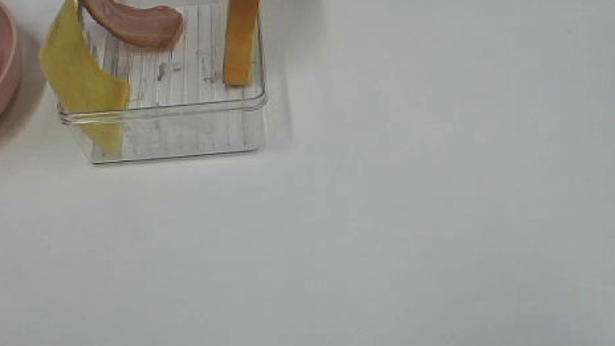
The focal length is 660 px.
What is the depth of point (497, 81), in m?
0.46
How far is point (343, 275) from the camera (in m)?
0.38
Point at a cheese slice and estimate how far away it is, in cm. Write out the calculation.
Pixel: (245, 16)
Edges: (220, 24), (256, 24)
Span in the image = 256 − 220 = 36 px
Physical span ≈ 2.4 cm
Distance from the camera = focal length × physical span ÷ span in the image = 660 × 2.4 ÷ 36 = 44.0 cm
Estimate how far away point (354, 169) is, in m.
0.43
